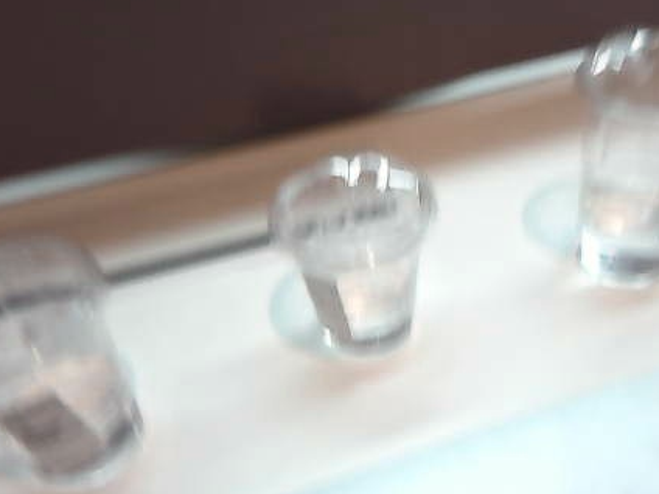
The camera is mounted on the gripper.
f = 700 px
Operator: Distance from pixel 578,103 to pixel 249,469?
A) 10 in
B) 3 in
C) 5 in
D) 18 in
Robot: D) 18 in
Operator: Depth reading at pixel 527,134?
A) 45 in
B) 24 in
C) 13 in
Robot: B) 24 in
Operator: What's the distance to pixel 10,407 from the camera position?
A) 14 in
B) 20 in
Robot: A) 14 in
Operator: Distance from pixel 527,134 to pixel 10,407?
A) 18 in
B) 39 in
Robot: A) 18 in
